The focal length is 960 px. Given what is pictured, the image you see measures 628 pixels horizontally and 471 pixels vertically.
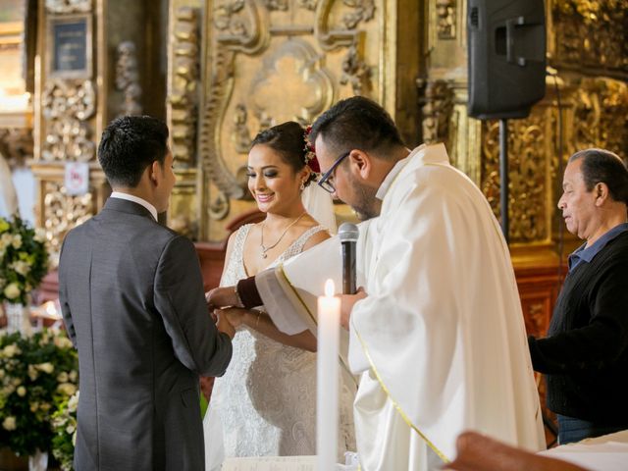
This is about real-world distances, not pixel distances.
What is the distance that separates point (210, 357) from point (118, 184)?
22.4 inches

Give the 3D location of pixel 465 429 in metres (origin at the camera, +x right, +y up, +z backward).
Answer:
(0.35, -0.45, -2.24)

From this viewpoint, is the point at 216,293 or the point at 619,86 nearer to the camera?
the point at 216,293

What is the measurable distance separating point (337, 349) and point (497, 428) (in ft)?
3.50

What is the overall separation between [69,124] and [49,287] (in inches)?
48.2

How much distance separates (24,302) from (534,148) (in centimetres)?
334

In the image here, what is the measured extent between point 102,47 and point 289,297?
14.4 feet

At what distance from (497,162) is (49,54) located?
3.40 metres

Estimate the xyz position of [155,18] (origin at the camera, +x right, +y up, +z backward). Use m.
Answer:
(-1.21, 1.65, -7.32)

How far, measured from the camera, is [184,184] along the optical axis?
661cm

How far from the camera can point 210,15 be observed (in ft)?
21.2

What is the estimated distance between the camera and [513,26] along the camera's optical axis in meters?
4.38

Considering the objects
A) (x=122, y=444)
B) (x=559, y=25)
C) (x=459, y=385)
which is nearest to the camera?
(x=459, y=385)

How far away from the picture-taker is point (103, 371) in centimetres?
278

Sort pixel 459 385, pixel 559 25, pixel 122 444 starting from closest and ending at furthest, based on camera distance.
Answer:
pixel 459 385
pixel 122 444
pixel 559 25

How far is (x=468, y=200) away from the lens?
7.71ft

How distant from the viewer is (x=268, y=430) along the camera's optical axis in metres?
3.44

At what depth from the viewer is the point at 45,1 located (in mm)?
7137

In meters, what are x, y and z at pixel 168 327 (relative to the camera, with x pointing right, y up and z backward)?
(-0.40, -0.25, -2.67)

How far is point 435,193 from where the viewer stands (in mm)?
2328

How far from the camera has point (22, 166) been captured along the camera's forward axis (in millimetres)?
8148

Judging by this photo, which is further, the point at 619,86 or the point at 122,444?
the point at 619,86

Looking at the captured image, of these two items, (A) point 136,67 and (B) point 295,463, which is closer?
(B) point 295,463
